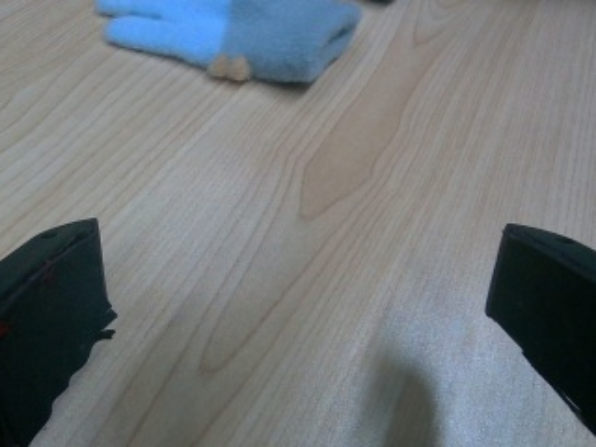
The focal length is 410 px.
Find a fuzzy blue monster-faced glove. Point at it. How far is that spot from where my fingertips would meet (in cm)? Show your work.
Where the fingertips would meet: pixel (293, 250), depth ~ 11.4 cm
Fuzzy blue monster-faced glove: pixel (263, 40), depth ~ 17.1 cm
Ahead = object depth - fingertip depth = 17.1 - 11.4 = 5.7 cm
Right of the fingertips ~ -0.8 cm
Down from the fingertips ~ -8.5 cm
Straight-line distance = sqrt(ahead**2 + right**2 + down**2) = sqrt(5.7**2 + (-0.8)**2 + (-8.5)**2) = 10.3 cm
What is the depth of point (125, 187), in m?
0.142
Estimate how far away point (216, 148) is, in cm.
15.5
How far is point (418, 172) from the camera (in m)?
0.152
